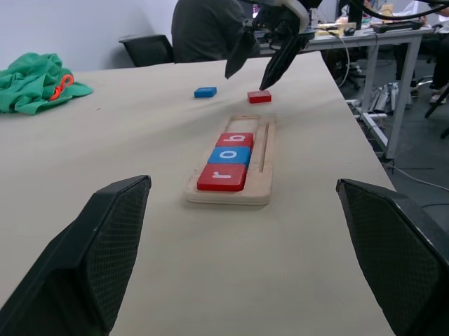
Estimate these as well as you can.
Q: Looking at this image, is the red block at 219,176 too wide for a gripper whose fingers open to 20 millimeters?
(A) Yes (B) No
A: (A) Yes
Q: Toward the blue block at 237,154, how far does the red block at 219,176 need to go in each camera direction: left/right, up/down, forward/back? Measure in mm.
A: Right 14 millimeters, up 18 millimeters and forward 29 millimeters.
